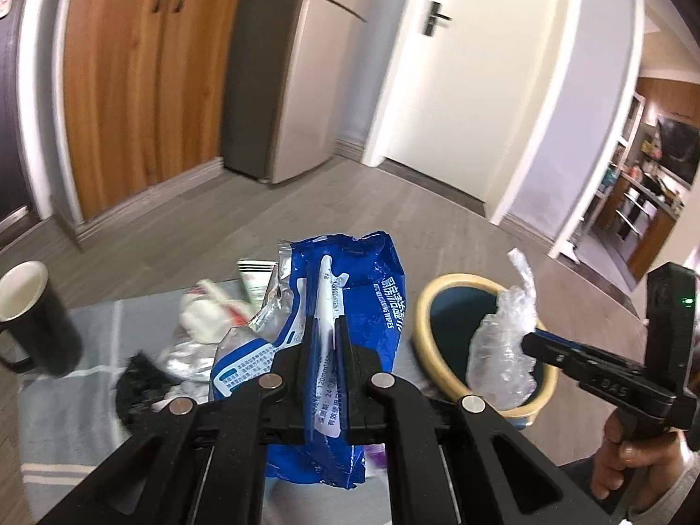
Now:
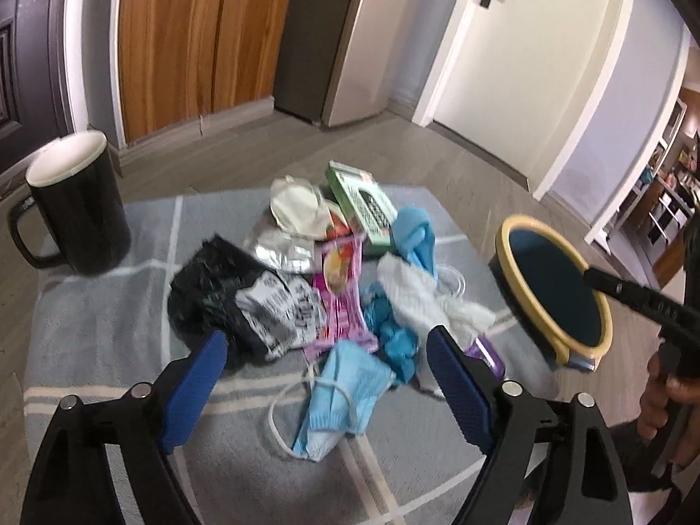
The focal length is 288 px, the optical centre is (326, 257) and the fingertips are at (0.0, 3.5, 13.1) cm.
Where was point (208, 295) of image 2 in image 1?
[133, 406]
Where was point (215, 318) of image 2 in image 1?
[140, 423]
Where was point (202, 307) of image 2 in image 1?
[130, 415]
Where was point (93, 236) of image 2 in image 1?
[51, 349]
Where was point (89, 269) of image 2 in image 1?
[53, 370]
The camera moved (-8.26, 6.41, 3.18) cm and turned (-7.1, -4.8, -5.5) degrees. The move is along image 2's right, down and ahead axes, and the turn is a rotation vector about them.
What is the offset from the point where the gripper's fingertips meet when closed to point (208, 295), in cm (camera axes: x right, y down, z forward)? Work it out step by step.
Match in image 1: (133, 406)
Lens distortion: too large to triangulate
Depth by eye ≈ 17.8 cm
Right of the camera ≈ -7.9 cm
Down from the camera ≈ 2.5 cm
From the fingertips = (right, down, depth) - fingertips = (-7.9, 2.5, 17.8) - (0.0, 3.5, 13.1) = (-7.9, -1.0, 4.7) cm
Between the fingers? no
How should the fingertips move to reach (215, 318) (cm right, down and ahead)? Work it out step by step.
Match in image 1: (140, 423)
Lens distortion: too large to triangulate
Depth by eye ≈ 17.4 cm
Right of the camera ≈ -7.2 cm
Down from the camera ≈ 3.9 cm
From the fingertips = (right, down, depth) - fingertips = (-7.2, 3.9, 17.4) - (0.0, 3.5, 13.1) = (-7.2, 0.4, 4.3) cm
Between the fingers? no
